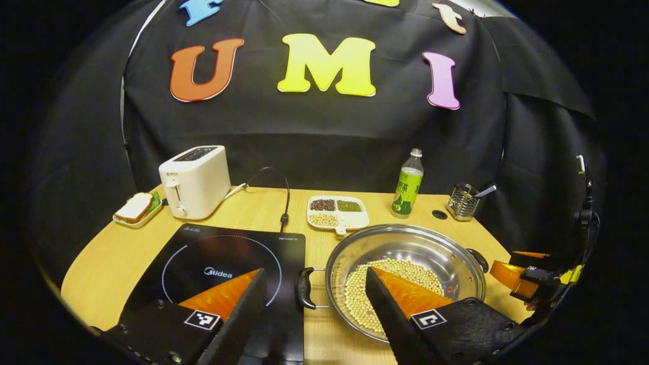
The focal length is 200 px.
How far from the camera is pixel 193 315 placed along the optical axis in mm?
58

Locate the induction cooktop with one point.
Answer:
(218, 267)

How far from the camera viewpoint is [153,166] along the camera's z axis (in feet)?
1.986

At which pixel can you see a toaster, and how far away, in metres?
[194,180], 0.376 metres

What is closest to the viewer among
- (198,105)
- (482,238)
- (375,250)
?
(375,250)

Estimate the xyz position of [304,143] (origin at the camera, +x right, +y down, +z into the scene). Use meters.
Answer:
(-0.069, -0.156, 0.674)

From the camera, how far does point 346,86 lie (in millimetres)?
621

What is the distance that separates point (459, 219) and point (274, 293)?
22.44 inches

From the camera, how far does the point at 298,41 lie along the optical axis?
52.9cm

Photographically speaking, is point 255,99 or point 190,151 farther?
point 255,99

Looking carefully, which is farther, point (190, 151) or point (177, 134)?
point (177, 134)

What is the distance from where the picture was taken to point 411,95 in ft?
2.067

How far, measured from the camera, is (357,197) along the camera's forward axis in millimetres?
610

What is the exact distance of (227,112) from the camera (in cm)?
60.5

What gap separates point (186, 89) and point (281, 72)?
0.377m

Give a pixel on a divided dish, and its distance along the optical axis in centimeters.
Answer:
[337,209], 49.9 centimeters

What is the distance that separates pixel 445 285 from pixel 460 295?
4.2 cm

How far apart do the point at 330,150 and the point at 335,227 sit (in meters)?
0.355

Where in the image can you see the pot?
(406, 272)

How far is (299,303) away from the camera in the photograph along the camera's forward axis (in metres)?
0.203

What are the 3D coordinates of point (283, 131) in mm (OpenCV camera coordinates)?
(-141, -204, 653)
